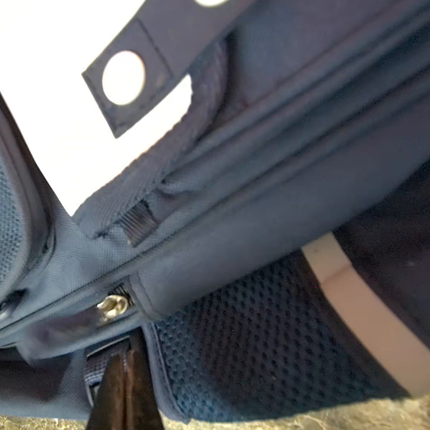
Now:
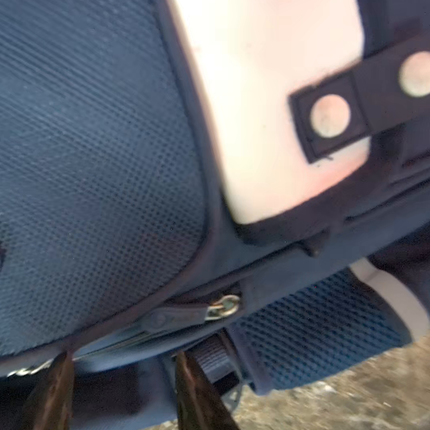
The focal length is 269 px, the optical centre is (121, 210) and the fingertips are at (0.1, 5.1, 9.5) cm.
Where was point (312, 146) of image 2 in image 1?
[113, 117]
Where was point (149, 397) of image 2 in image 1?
[65, 391]
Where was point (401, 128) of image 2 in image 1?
[227, 57]
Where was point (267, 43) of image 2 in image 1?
[48, 31]
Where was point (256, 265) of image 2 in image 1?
[134, 262]
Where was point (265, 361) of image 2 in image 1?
[172, 379]
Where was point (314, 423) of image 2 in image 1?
out of view
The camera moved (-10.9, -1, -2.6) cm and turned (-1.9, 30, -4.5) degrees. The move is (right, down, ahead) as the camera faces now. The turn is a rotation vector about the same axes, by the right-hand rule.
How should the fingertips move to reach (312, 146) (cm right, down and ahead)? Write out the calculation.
Same point in image 1: (113, 117)
Lens distortion: small
Without the rotation = (113, 117) rotated by (1.9, -30, 4.5) degrees = (-36, 83)
Shift in x = -36 - 312 = -348 px
Pixels from centre = -36 - 121 = -157 px
Depth = (focal length * move right - pixels from centre * move ahead) / shift = (269 * (-10.9) - (-157) * (-2.6)) / (-348) = (-2932.1 - 408.2) / (-348) = -3340.3 / (-348) = 9.6 cm
Right of the camera = (x - centre x) * depth / focal length = (312 - 121) * 9.6 / 269 = 6.8 cm
Down from the camera = (y - centre y) * depth / focal length = (146 - 210) * 9.6 / 269 = -2.3 cm
From the fingertips = (right, down, depth) - fingertips = (6.8, -2.3, 9.6) - (0.1, 5.1, 9.5) = (6.7, -7.4, 0.1) cm
Would closing now pinch that exact spot? no
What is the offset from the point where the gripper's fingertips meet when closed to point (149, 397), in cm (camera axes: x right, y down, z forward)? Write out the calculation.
Same point in image 1: (65, 391)
Lens distortion: small
Without the rotation = (65, 391) rotated by (1.9, -30, 4.5) degrees = (-136, 422)
Shift in x = -136 - 149 = -285 px
Pixels from centre = -136 - 121 = -257 px
Depth = (focal length * move right - pixels from centre * move ahead) / shift = (269 * (-10.9) - (-257) * (-2.6)) / (-285) = (-2932.1 - 668.2) / (-285) = -3600.3 / (-285) = 12.6 cm
Right of the camera ≈ 1.3 cm
Down from the camera ≈ 8.2 cm
From the fingertips = (right, down, depth) - fingertips = (1.3, 8.2, 12.6) - (0.1, 5.1, 9.5) = (1.2, 3.1, 3.1) cm
Would closing now pinch that exact spot? no
